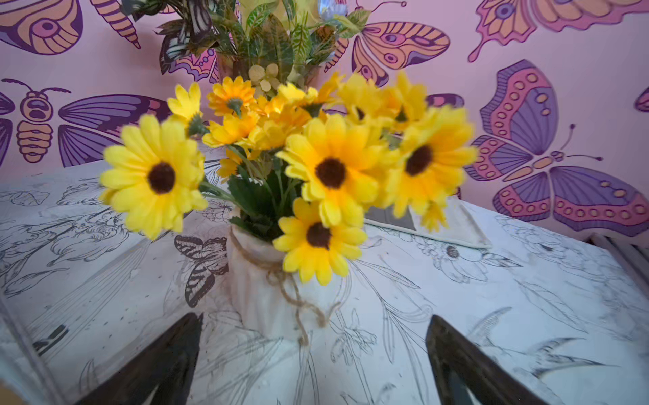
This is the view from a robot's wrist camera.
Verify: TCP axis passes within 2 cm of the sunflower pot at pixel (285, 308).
no
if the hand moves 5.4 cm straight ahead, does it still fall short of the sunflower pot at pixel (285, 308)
no
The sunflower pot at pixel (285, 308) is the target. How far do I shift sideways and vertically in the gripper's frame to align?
1.8 cm left, 3.7 cm down
